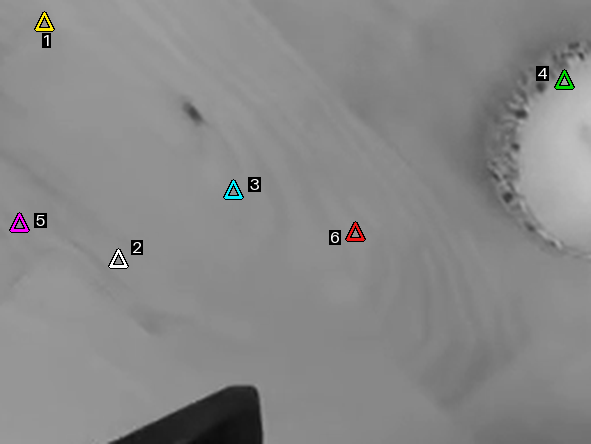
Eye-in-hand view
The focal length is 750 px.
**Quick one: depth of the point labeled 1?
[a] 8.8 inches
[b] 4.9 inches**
a

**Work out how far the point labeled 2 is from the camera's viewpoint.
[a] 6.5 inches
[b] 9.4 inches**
b

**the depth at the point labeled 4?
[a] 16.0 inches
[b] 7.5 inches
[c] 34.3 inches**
b

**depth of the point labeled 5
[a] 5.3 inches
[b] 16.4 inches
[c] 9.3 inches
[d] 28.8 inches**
c

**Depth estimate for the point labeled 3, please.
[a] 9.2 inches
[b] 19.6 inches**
a

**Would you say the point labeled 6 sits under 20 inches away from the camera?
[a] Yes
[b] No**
a

